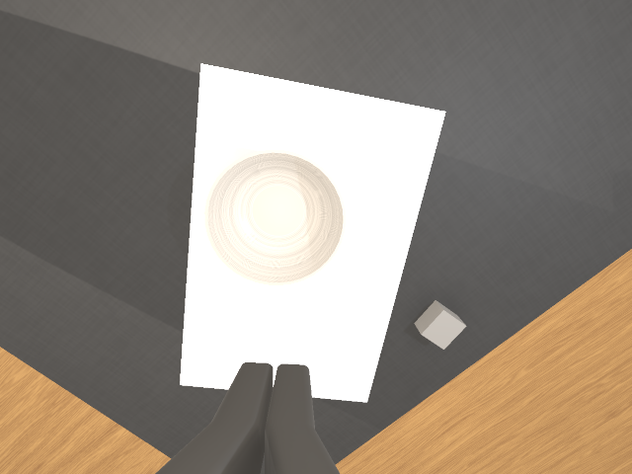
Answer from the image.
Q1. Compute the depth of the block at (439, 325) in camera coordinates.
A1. About 43.4 cm.

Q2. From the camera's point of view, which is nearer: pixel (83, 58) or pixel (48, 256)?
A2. Pixel (83, 58).

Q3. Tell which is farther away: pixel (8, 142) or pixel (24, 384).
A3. Pixel (24, 384).

